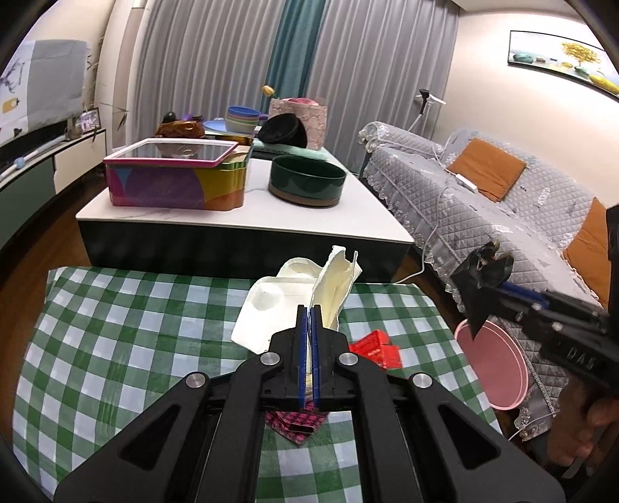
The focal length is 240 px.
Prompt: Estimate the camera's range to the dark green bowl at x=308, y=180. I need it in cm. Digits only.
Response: 38.4

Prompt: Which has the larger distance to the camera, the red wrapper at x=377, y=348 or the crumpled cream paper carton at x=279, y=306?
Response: red wrapper

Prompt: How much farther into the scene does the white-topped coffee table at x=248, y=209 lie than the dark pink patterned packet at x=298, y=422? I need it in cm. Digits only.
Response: 17.1

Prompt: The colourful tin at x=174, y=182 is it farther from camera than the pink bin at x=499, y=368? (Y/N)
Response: N

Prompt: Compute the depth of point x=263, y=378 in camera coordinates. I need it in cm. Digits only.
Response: 7.0

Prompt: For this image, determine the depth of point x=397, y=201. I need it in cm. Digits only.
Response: 129.4

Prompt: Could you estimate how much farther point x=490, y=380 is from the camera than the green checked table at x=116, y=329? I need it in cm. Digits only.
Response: 19.3

